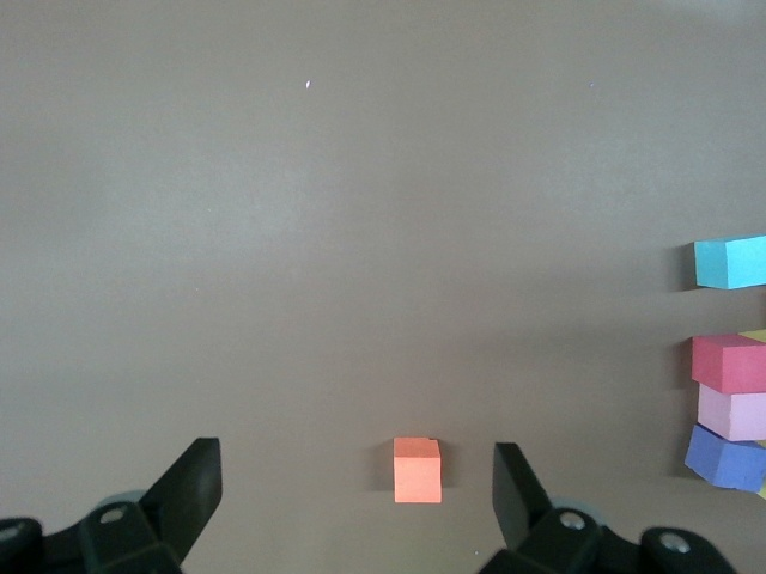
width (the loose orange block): 61 millimetres.
